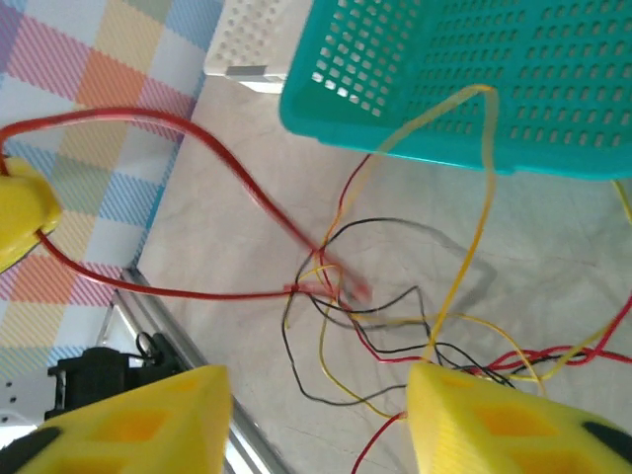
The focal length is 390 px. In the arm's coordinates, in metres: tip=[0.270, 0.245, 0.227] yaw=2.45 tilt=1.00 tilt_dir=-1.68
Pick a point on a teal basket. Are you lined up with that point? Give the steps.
Teal basket: pixel (376, 61)
Spot straight below the gripper: (537, 371)
Gap right in the picture ≈ -0.074 m
Gap up in the picture ≈ 0.261 m
Picture right, in the arm's axes = (cos(yaw), sin(yaw)) = (cos(2.45), sin(2.45)) = (-0.770, 0.638)
Picture up, in the arm's axes = (-sin(yaw), cos(yaw)) = (-0.638, -0.770)
Move = gap right × picture right + gap up × picture up = -0.074 × (-0.770, 0.638) + 0.261 × (-0.638, -0.770) = (-0.110, -0.248) m
New position = tip + move = (0.270, 0.245) + (-0.110, -0.248) = (0.160, -0.003) m
Length of the move = √((-0.110)² + (-0.248)²) = 0.271 m
Lined up (within 0.02 m)? 0.271 ≥ 0.02, so no
